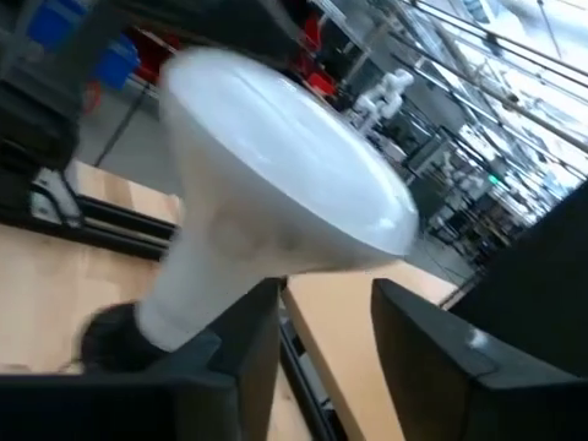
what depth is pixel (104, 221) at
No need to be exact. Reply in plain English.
The distance from the camera to pixel (104, 221) is 515 mm.
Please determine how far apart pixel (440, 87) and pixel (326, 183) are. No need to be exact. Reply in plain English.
The 3D distance between pixel (440, 87) and pixel (326, 183) comes to 5620 mm.
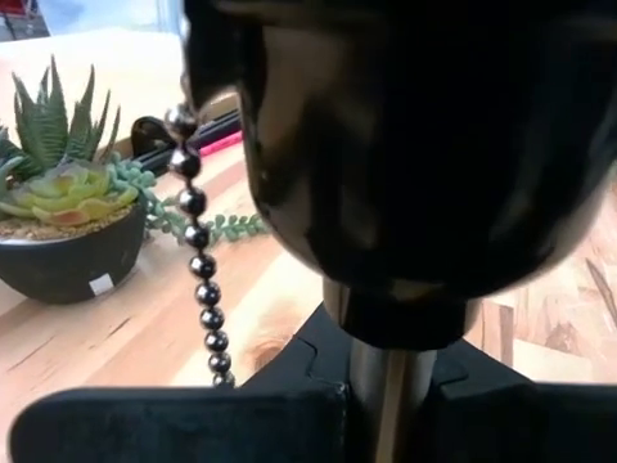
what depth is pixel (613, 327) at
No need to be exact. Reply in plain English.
The distance from the camera to pixel (613, 327) is 284 mm.
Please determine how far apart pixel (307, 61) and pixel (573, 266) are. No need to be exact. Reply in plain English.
The 3D distance between pixel (307, 61) and pixel (573, 266) comes to 383 mm.
